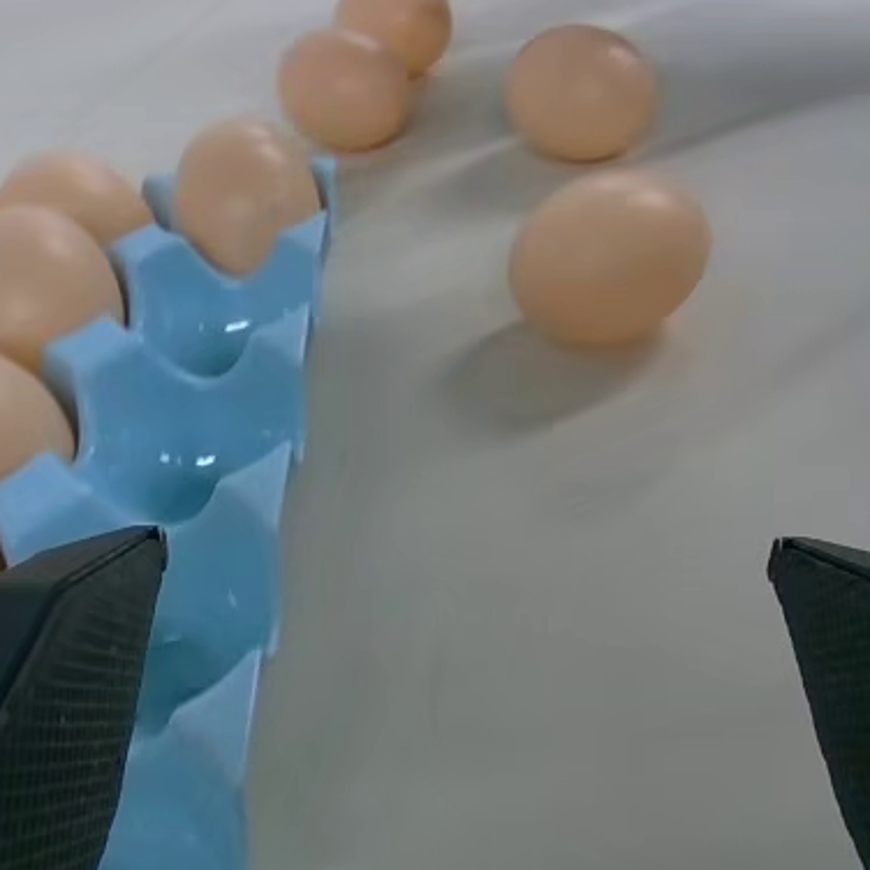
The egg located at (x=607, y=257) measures 0.045 m across.
